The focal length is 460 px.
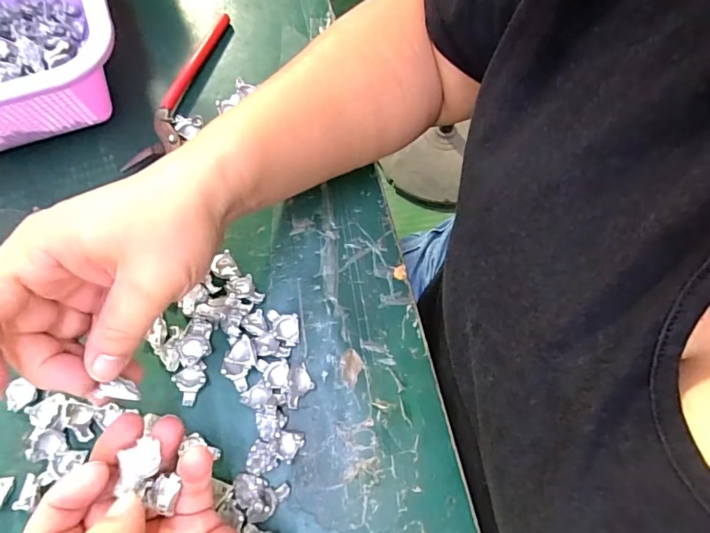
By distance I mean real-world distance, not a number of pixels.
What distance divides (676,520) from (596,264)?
3.41 inches

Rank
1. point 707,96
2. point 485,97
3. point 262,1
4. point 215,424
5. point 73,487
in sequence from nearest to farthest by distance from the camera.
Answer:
point 707,96 → point 73,487 → point 485,97 → point 215,424 → point 262,1

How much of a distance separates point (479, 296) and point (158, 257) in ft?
0.481

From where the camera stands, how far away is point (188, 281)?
20.4cm

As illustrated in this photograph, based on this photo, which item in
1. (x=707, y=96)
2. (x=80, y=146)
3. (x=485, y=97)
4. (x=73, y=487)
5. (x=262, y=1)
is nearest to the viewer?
(x=707, y=96)

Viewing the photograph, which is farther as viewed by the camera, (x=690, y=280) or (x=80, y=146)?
(x=80, y=146)

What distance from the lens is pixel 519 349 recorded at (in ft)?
0.637

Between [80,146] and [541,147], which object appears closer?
[541,147]

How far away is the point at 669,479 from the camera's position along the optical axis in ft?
0.492

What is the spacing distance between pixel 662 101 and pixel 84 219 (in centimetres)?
22.3

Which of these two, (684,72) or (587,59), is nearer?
(684,72)

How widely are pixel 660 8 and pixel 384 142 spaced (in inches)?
6.11

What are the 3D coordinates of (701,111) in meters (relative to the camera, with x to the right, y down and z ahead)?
(0.116, -0.052, 0.154)

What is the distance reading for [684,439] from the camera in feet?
0.498

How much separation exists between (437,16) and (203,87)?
17.6 centimetres

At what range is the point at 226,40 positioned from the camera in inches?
13.88

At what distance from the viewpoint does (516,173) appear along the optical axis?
0.212 m

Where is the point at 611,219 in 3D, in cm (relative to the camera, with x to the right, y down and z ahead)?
(9.8, -1.8, 17.5)

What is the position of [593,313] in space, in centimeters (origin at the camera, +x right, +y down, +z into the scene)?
(9.0, 1.8, 17.4)

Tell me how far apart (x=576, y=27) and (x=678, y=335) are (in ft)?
0.419

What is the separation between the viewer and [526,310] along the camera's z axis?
0.196 m

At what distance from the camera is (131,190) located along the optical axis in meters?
0.202

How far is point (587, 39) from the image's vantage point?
188 millimetres
